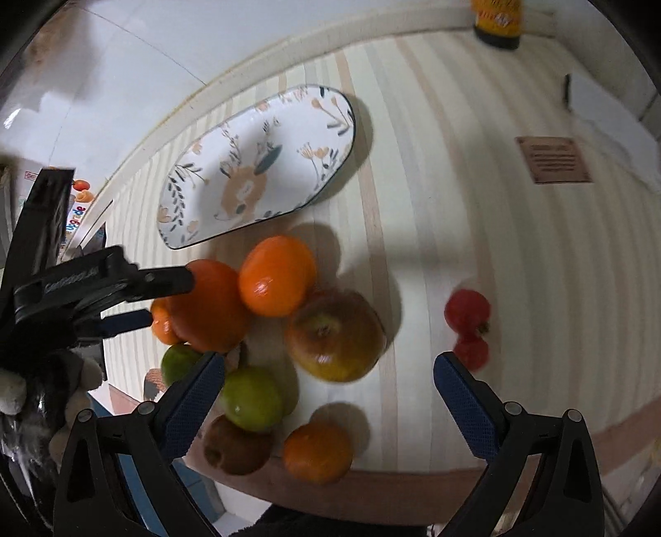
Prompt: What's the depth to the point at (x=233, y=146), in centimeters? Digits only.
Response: 26.1

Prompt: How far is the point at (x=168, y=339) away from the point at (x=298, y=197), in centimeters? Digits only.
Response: 19.7

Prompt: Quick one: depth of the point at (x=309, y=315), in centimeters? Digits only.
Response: 15.0

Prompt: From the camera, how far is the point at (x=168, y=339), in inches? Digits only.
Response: 9.0

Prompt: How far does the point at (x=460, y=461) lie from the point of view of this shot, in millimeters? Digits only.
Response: 144

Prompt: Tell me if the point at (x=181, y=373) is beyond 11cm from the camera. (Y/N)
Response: Y.

